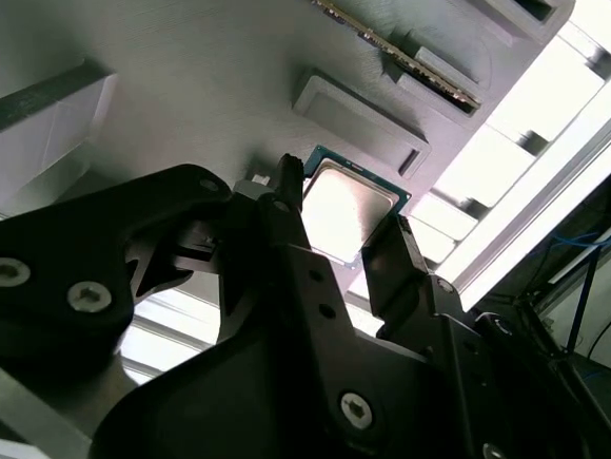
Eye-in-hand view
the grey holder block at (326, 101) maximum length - 5.8 cm
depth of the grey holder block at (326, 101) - 16.2 cm
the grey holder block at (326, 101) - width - 1.7 cm
